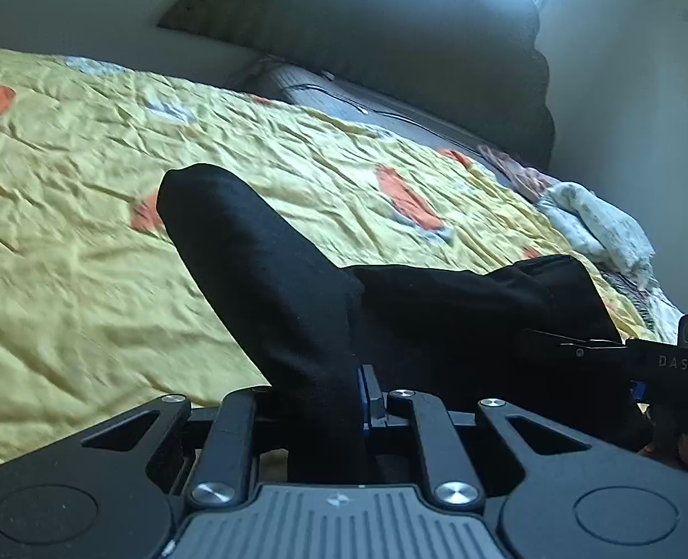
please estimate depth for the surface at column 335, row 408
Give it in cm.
9.7 centimetres
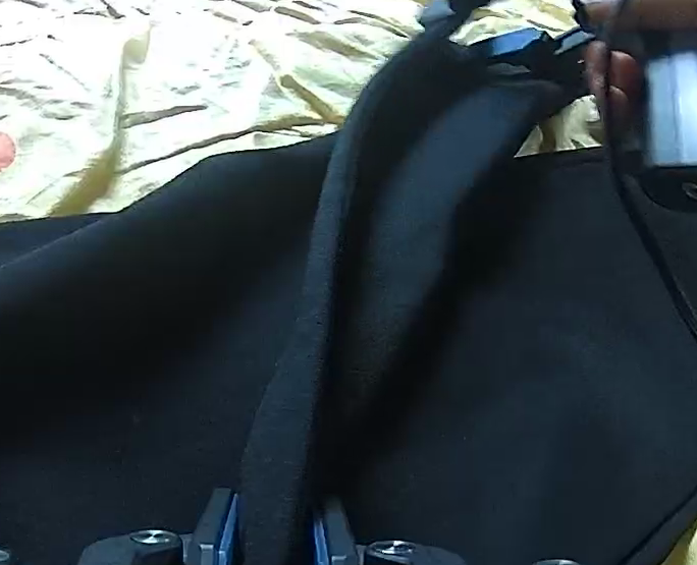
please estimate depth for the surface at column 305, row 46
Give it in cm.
37.2 centimetres
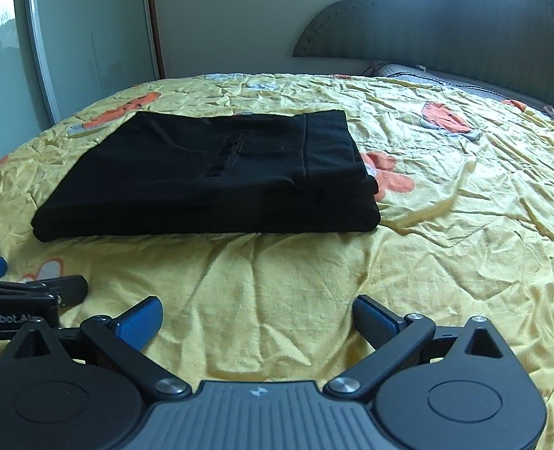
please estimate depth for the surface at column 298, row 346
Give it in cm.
13.2 centimetres
